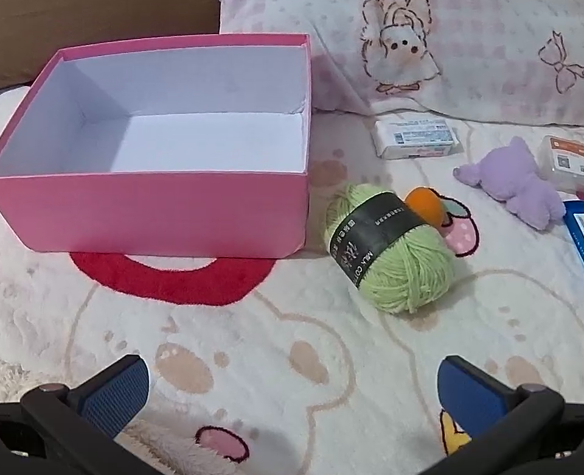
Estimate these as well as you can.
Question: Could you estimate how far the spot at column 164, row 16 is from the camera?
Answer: 51.6 cm.

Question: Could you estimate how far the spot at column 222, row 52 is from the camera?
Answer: 43.3 cm.

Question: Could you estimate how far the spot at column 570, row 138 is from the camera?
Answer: 49.7 cm.

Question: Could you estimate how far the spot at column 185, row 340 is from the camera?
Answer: 33.5 cm.

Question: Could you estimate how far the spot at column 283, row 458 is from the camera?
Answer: 28.0 cm.

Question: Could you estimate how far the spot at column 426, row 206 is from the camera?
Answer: 39.7 cm.

